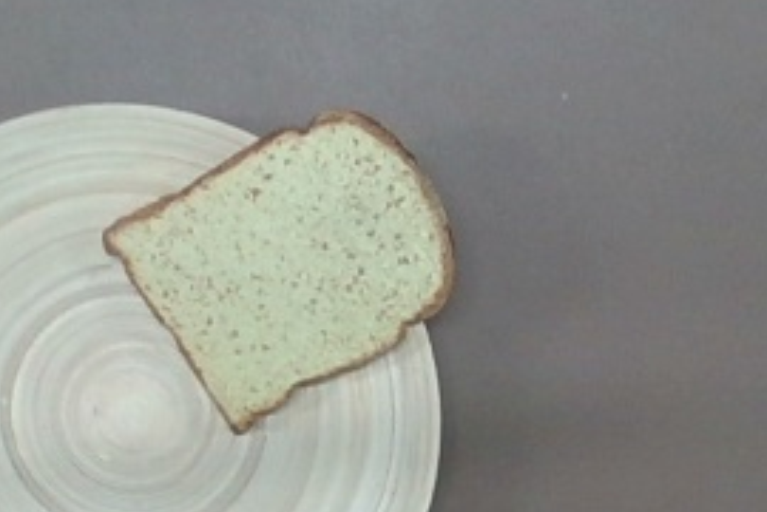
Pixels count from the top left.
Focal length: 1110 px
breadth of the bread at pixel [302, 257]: 14 centimeters
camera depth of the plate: 56 centimeters
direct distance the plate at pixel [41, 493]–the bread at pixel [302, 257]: 19 centimeters
